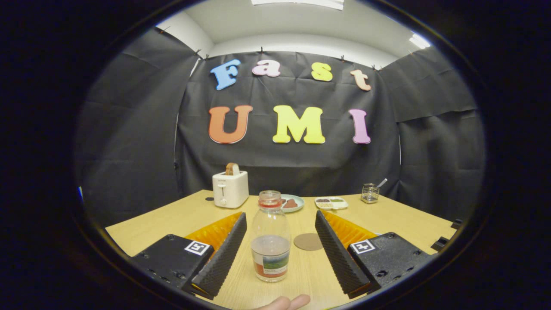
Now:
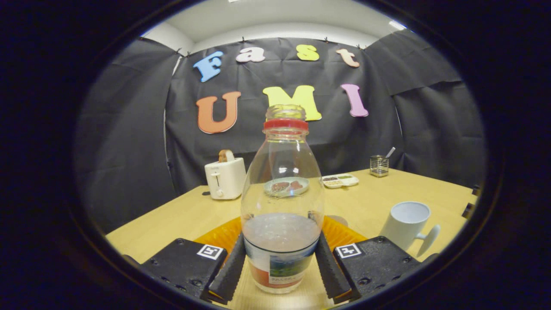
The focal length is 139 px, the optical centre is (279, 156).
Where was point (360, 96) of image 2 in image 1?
[365, 122]
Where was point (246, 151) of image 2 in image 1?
[251, 165]
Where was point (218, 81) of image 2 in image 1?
[233, 91]
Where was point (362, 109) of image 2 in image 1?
[365, 136]
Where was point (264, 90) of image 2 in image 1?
[275, 108]
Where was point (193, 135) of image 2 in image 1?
[203, 142]
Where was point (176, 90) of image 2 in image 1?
[191, 93]
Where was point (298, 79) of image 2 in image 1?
[308, 99]
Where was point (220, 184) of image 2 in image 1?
[225, 194]
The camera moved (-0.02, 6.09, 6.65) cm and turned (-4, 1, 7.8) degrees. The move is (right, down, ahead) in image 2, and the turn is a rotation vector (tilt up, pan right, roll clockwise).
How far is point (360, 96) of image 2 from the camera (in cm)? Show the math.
In image 1: (365, 122)
Lens distortion: too large to triangulate
Estimated depth ≈ 80.0 cm
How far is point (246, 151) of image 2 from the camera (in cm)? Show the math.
In image 1: (251, 165)
Lens distortion: small
With the camera's turn undone = (251, 165) rotated by (4, -1, -7.8) degrees = (249, 159)
Shift in y = 159 - 151 = 8 px, too small to triangulate
Estimated depth ≈ 80.7 cm
